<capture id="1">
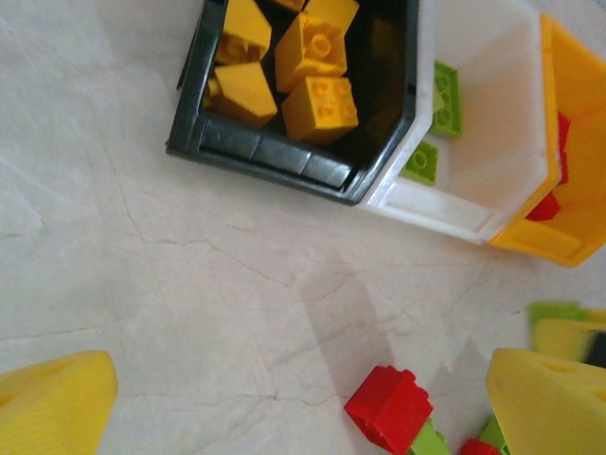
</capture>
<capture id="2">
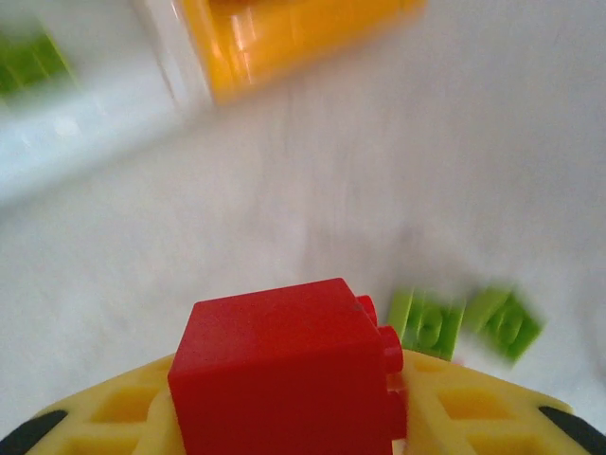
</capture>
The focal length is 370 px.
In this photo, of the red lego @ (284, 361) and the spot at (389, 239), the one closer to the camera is the red lego @ (284, 361).
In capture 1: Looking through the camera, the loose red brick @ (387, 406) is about 221 mm away.
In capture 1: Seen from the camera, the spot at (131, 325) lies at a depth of 195 mm.
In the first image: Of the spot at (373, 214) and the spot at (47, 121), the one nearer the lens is the spot at (47, 121).
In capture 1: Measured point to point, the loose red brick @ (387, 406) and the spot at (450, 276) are 131 mm apart.
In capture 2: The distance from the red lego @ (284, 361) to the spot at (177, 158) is 154 mm.
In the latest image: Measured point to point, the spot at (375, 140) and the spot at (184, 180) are 109 mm apart.
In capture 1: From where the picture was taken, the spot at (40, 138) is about 190 mm away.
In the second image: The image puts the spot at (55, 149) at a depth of 150 mm.
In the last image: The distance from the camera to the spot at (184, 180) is 194 mm.
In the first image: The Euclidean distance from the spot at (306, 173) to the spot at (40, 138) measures 142 mm.
